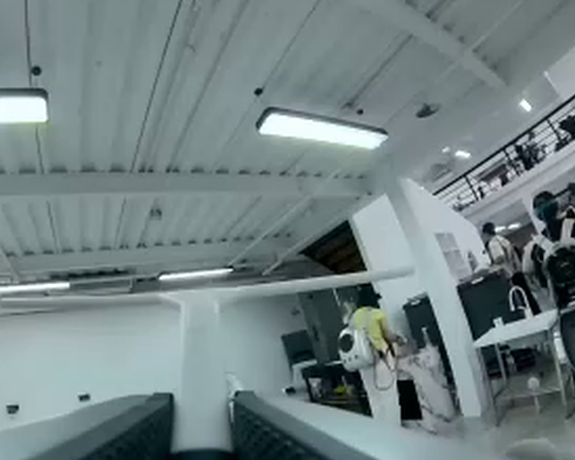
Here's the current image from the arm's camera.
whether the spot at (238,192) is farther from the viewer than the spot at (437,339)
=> no
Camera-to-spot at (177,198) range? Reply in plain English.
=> Around 3.25 metres.
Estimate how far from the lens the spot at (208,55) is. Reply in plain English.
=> I'd say 1.79 metres.
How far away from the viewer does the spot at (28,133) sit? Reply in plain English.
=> Depth: 1.67 metres.
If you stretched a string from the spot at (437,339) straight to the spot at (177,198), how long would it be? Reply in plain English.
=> Estimated: 3.46 metres.
